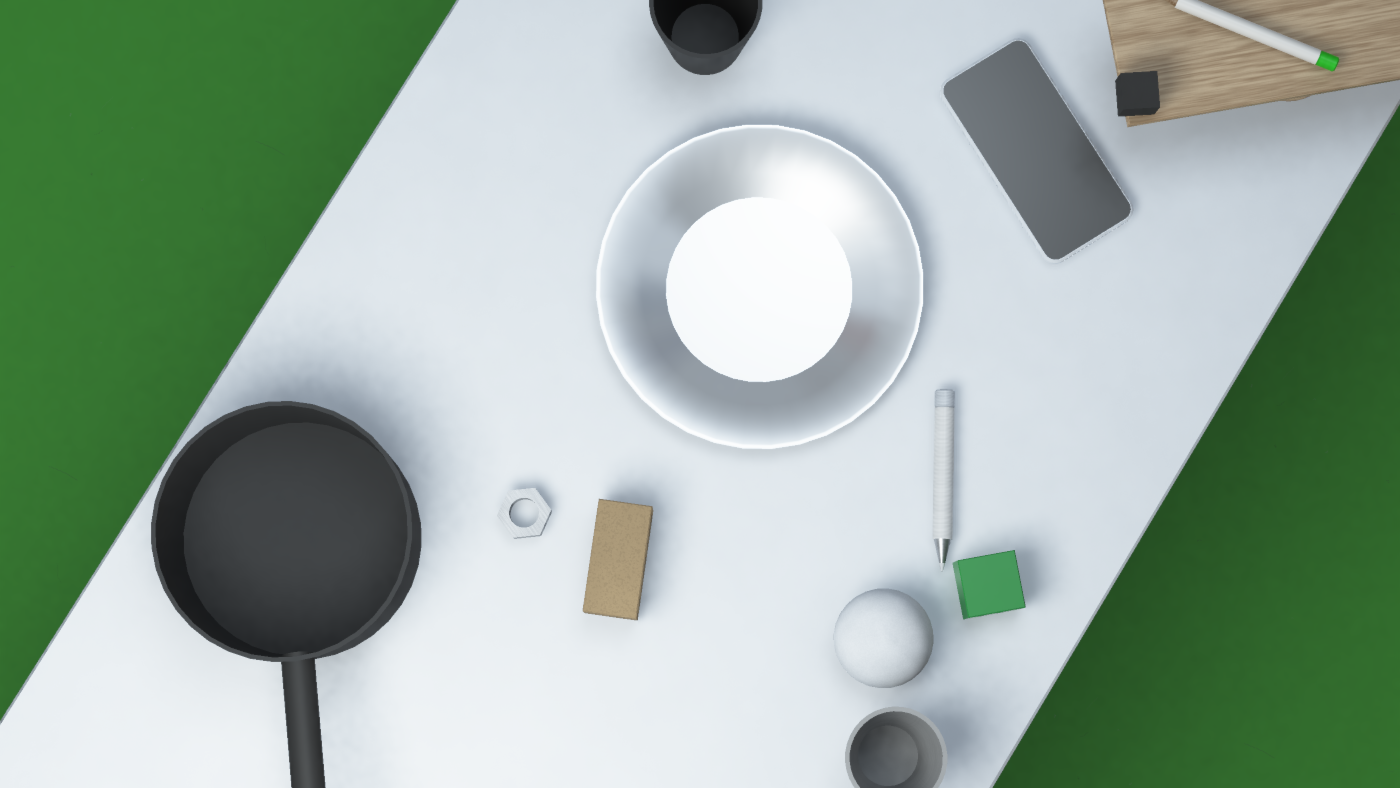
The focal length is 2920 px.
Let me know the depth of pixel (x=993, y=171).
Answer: 6.6 feet.
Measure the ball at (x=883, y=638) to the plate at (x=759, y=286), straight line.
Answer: 0.9 feet.
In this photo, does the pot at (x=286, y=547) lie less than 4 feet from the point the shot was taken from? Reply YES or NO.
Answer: NO.
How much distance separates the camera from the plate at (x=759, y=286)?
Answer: 6.6 feet.
